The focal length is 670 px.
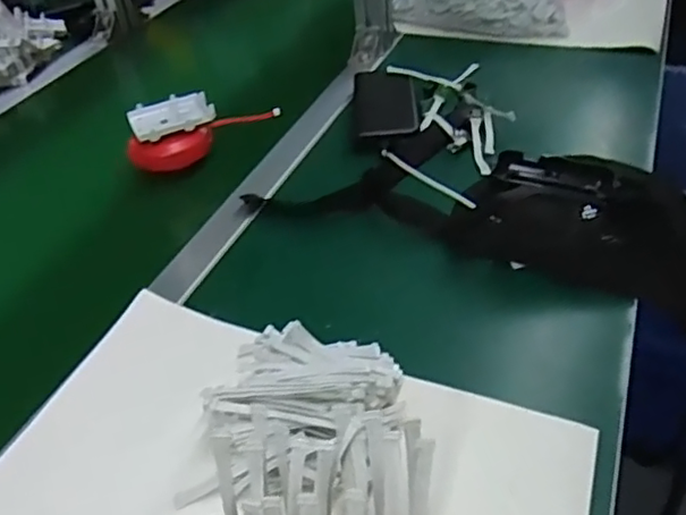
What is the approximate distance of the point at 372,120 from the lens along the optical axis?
2.497ft

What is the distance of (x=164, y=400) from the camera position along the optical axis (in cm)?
48.1

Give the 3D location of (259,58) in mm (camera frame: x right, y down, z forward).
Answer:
(-198, -470, 1573)

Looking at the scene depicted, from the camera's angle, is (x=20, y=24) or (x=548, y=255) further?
(x=20, y=24)

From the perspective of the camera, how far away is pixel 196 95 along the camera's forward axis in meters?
0.771

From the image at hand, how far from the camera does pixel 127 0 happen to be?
1110 millimetres

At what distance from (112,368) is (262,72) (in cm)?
120.2

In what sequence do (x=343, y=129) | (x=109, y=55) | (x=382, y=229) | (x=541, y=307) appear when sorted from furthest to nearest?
(x=109, y=55)
(x=343, y=129)
(x=382, y=229)
(x=541, y=307)

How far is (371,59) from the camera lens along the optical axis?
0.937m

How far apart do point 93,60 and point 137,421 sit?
2.655 ft

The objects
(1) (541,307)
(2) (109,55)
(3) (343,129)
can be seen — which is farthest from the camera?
(2) (109,55)

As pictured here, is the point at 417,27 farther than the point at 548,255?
Yes

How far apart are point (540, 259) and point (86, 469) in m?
0.393

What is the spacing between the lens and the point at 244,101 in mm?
1598

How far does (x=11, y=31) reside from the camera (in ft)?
3.378

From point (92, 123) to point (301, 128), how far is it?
50.0cm

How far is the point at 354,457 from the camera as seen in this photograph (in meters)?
0.350

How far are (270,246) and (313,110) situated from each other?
0.242 meters

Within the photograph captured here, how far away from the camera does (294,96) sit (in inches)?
64.30

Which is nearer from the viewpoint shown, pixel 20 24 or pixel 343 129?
pixel 343 129

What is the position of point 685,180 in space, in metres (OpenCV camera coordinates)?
(0.681, -0.152, 1.343)

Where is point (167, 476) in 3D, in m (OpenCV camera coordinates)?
(-0.115, 0.144, 0.435)
